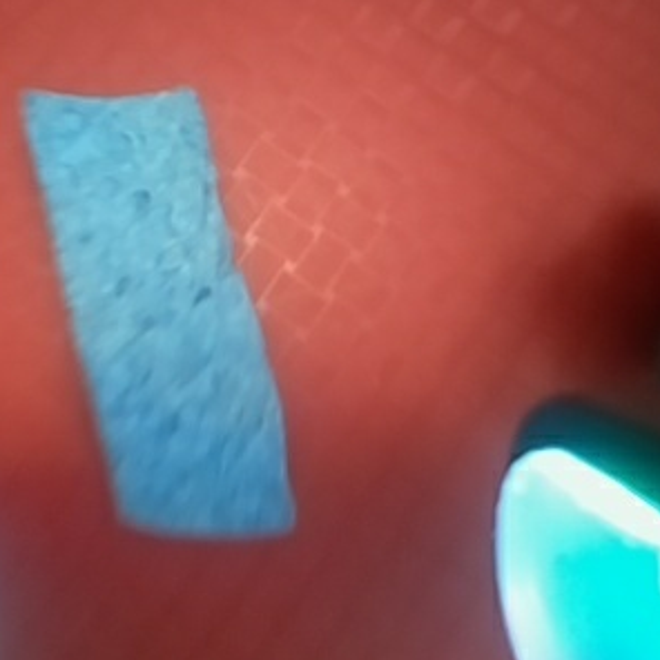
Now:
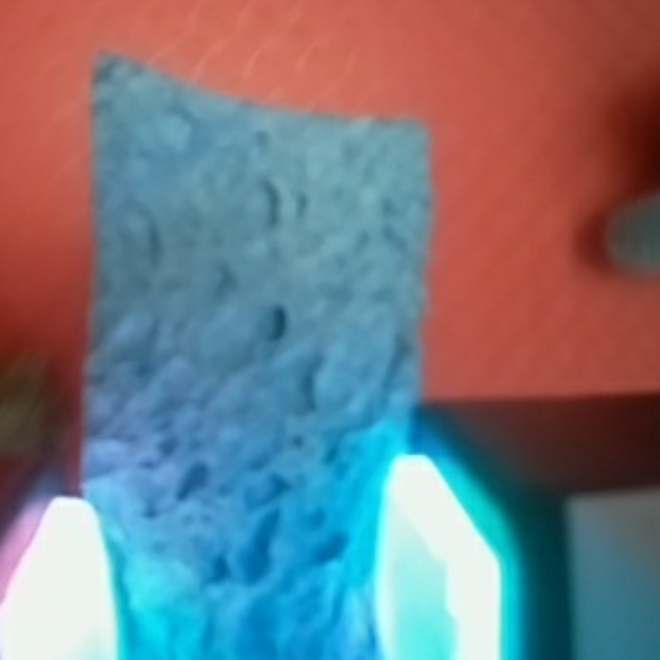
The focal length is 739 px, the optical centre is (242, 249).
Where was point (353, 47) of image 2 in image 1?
hidden
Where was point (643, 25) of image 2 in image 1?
[585, 153]
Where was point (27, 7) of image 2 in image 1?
out of view
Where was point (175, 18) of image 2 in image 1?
out of view
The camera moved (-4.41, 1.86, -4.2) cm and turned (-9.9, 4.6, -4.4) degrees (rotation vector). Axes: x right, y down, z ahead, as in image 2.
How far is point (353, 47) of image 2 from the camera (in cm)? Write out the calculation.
In image 1: hidden, so can't triangulate
Depth ~ 16.9 cm
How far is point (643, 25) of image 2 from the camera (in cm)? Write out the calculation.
In image 1: (585, 153)
Lens distortion: too large to triangulate
Depth ~ 17.6 cm
